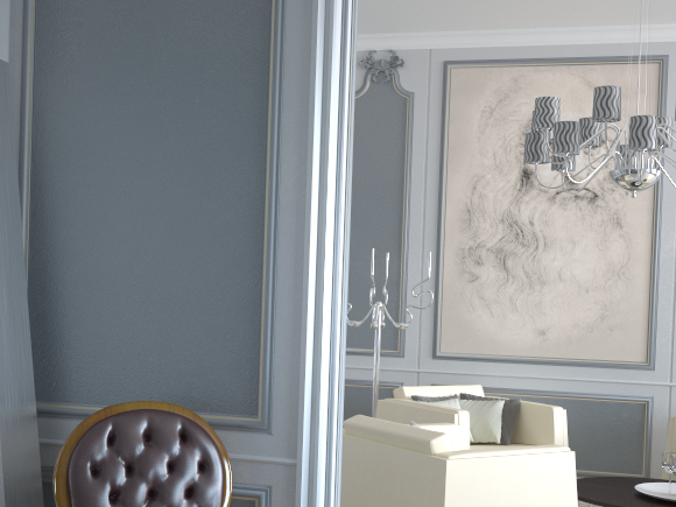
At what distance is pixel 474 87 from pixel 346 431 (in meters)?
2.87

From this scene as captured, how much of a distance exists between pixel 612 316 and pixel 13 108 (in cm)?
419

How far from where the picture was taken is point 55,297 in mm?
3066

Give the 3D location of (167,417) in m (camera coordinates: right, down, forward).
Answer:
(-0.47, 0.45, 2.78)

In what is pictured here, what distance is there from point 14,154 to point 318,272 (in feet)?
3.15

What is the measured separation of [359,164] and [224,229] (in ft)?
12.2

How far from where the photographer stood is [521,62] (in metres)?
6.44

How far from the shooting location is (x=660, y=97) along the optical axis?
20.6 feet

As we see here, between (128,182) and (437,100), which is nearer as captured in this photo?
(128,182)

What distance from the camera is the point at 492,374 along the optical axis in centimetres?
640

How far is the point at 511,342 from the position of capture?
640 cm

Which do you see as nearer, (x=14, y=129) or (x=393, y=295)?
(x=14, y=129)

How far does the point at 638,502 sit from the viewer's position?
15.5 ft

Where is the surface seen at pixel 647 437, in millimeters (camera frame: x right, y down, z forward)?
(1815, 1088, 6212)

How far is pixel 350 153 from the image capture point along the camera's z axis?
3.16 meters

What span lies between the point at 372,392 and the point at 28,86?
153 inches

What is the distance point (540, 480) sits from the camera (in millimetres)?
4073

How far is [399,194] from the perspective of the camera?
6561 millimetres

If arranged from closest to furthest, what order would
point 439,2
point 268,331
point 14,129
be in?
point 268,331 < point 14,129 < point 439,2

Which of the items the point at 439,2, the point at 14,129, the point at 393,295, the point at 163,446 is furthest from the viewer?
the point at 393,295

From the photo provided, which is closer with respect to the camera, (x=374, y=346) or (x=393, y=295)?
(x=374, y=346)

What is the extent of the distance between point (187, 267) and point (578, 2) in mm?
3584

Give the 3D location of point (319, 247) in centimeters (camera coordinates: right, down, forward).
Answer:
(-5, -2, 293)
